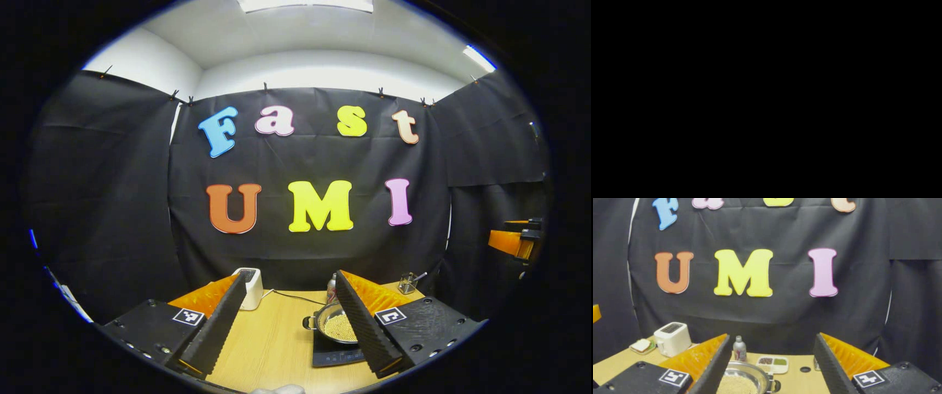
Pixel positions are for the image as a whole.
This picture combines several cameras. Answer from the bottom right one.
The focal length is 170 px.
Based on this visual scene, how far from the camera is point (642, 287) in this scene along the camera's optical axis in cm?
102.9

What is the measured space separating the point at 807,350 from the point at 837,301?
1.300 ft

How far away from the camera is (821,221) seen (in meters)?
0.876

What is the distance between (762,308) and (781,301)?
0.122 metres

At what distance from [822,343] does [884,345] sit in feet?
3.388

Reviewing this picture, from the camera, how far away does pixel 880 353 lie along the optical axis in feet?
2.781

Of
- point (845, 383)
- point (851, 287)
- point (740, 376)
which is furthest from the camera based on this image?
point (851, 287)

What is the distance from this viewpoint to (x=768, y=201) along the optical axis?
0.927m

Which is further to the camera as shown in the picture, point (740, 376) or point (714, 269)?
point (714, 269)

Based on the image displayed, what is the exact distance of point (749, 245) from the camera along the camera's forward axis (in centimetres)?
96.8

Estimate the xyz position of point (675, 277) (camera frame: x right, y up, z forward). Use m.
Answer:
(-0.626, 0.124, 1.012)

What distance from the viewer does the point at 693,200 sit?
0.950 m

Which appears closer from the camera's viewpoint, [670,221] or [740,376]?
[740,376]

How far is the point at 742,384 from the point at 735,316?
500 millimetres

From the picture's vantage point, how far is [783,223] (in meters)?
0.928

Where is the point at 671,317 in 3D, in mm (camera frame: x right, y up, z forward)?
(-683, -194, 1052)

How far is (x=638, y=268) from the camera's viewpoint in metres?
1.012

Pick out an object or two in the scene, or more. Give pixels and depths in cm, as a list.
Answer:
- sandwich (641, 346): 74.5 cm
- divided dish (772, 363): 80.3 cm
- white toaster (671, 338): 75.4 cm
- bottle (738, 348): 75.7 cm
- pot (740, 386): 57.3 cm
